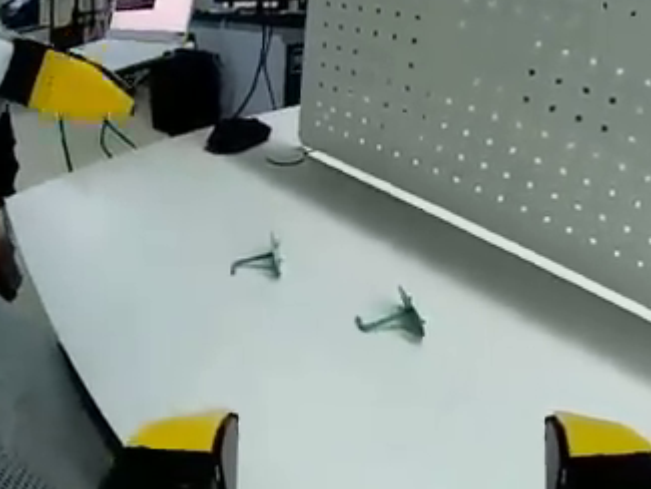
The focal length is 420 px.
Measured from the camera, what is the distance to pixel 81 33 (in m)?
3.591

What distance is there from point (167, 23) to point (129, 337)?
0.629 m

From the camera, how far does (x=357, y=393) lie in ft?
0.856

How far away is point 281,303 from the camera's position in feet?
1.076

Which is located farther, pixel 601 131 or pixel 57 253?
pixel 57 253

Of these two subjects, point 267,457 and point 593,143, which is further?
point 593,143

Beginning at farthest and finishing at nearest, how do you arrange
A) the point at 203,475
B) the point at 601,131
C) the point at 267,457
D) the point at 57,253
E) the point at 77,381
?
the point at 57,253
the point at 601,131
the point at 77,381
the point at 267,457
the point at 203,475

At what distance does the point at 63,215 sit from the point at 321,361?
1.110 feet

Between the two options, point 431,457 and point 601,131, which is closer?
point 431,457

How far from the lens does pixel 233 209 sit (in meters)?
0.441

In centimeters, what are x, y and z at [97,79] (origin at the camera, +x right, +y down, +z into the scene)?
(-10.5, -7.1, 15.9)

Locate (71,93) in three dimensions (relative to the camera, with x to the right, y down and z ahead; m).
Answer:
(-0.115, -0.063, 0.154)

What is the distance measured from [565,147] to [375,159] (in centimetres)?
22.5

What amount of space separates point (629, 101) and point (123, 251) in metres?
0.464

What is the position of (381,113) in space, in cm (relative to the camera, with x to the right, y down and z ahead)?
(6.1, -14.6, 45.4)

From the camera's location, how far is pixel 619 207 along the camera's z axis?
11.90 inches

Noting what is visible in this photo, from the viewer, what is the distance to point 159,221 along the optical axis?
414 millimetres

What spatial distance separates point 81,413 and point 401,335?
9.32 inches

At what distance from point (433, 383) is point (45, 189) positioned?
19.67 inches

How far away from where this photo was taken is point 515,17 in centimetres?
30.4

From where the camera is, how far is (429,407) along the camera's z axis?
0.252 m

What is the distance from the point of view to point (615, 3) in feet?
0.773

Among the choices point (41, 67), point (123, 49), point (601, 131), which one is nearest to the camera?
point (41, 67)
